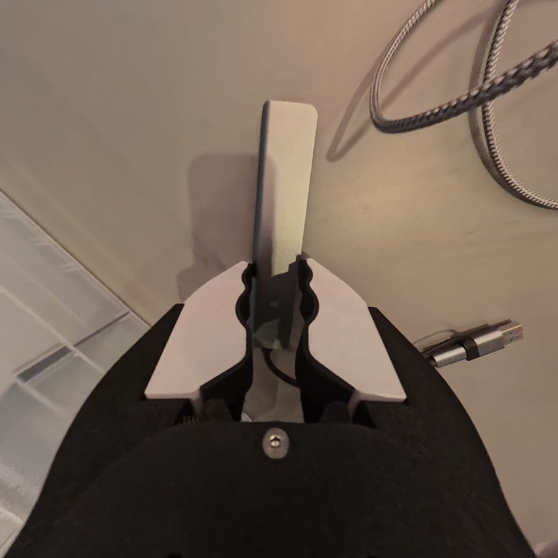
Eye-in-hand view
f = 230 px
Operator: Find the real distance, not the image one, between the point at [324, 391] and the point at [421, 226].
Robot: Taking depth into account, the point at [324, 391] and the point at [421, 226] are 11.5 centimeters apart.
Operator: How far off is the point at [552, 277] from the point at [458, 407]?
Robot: The distance from the point at [458, 407] to the point at [552, 277] is 13.9 centimeters.
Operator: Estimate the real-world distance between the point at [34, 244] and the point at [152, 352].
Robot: Measured point to point, the point at [34, 244] and the point at [152, 352] are 14.6 centimeters apart.
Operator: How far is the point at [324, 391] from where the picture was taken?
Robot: The depth of the point at [324, 391] is 6.9 centimeters.
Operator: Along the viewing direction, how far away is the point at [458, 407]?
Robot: Measured from the camera, the point at [458, 407] is 6.0 centimeters away.
